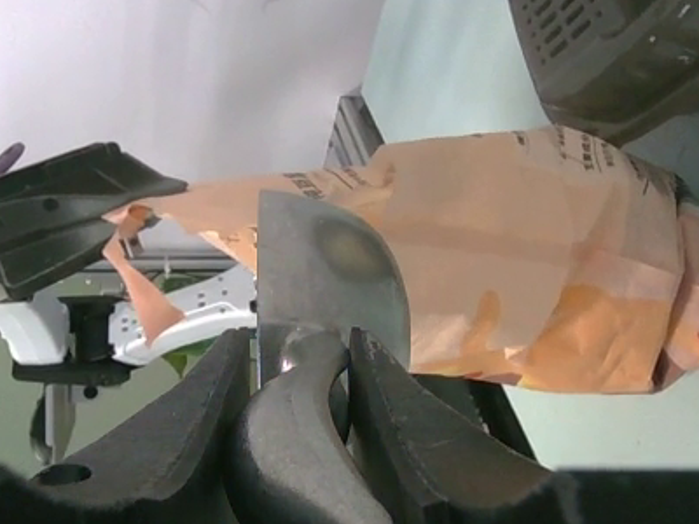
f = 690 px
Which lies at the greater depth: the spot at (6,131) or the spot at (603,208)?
The spot at (6,131)

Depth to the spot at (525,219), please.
Approximately 11.6 in

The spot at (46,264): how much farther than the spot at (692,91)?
Approximately 4.5 in

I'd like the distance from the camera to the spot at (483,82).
Approximately 22.7 in

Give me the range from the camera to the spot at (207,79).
Approximately 33.7 in

